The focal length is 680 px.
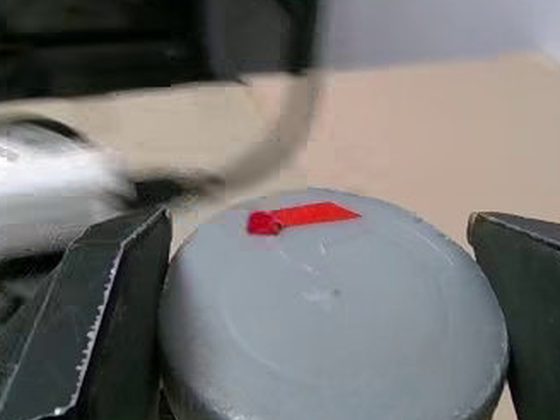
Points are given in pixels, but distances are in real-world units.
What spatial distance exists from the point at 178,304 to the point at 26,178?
6.37 inches

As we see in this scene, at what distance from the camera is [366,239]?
0.328ft

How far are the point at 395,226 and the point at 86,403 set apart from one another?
0.185ft

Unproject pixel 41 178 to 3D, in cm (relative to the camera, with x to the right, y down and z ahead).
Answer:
(-8.2, -1.1, 23.1)

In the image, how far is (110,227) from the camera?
3.52 inches

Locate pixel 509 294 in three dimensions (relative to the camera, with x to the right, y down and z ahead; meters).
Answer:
(0.030, 0.011, 0.091)

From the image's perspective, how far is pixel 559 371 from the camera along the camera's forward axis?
7.8 centimetres

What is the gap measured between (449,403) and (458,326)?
0.040 feet

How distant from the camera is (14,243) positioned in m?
0.24

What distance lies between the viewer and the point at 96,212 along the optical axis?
0.23 metres

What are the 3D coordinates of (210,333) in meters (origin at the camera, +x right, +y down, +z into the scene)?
(-0.009, 0.015, 0.084)

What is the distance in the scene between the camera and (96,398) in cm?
6.3

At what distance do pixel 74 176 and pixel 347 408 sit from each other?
178 millimetres

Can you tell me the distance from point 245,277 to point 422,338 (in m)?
0.02

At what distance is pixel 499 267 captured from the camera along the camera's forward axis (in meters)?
0.09

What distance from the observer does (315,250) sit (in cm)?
9.7

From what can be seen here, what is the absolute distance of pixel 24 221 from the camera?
0.23 metres
